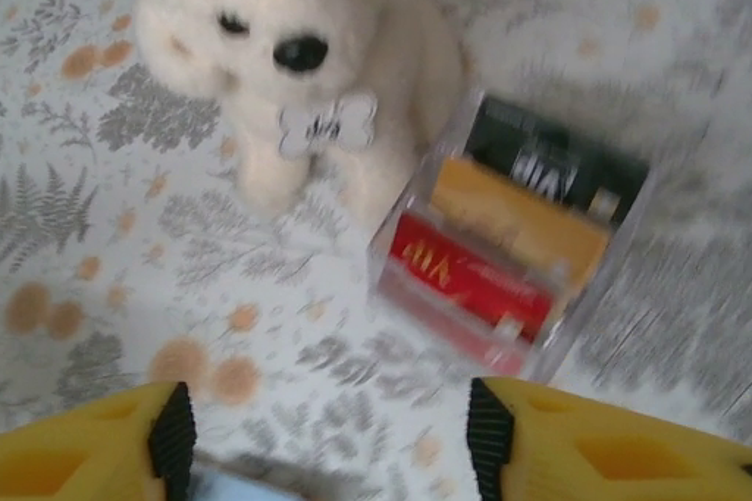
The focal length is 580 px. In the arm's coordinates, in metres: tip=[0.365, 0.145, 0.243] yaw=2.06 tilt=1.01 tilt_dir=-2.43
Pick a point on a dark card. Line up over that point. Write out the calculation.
Dark card: pixel (570, 168)
Spot straight below the gripper: (481, 482)
Offset right in the picture ~ 0.068 m
Offset up in the picture ~ 0.132 m
Picture right, in the arm's axes = (cos(yaw), sin(yaw)) = (cos(2.06), sin(2.06)) = (-0.470, 0.883)
Picture up, in the arm's axes = (-sin(yaw), cos(yaw)) = (-0.883, -0.470)
Move = offset right * picture right + offset up * picture up = 0.068 * (-0.470, 0.883) + 0.132 * (-0.883, -0.470) = (-0.149, -0.002) m
Goal = tip + move = (0.365, 0.145) + (-0.149, -0.002) = (0.216, 0.143) m
Length of the move = sqrt((-0.149)**2 + (-0.002)**2) = 0.149 m
Lined up already (within 0.02 m)? 0.149 >= 0.02, so no
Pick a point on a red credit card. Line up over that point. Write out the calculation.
Red credit card: pixel (475, 282)
Spot straight below the gripper: (481, 482)
Offset right in the picture ~ 0.013 m
Offset up in the picture ~ 0.087 m
Picture right, in the arm's axes = (cos(yaw), sin(yaw)) = (cos(2.06), sin(2.06)) = (-0.470, 0.883)
Picture up, in the arm's axes = (-sin(yaw), cos(yaw)) = (-0.883, -0.470)
Move = offset right * picture right + offset up * picture up = 0.013 * (-0.470, 0.883) + 0.087 * (-0.883, -0.470) = (-0.083, -0.029) m
Goal = tip + move = (0.365, 0.145) + (-0.083, -0.029) = (0.282, 0.116) m
Length of the move = sqrt((-0.083)**2 + (-0.029)**2) = 0.088 m
Lined up already (within 0.02 m)? 0.088 >= 0.02, so no
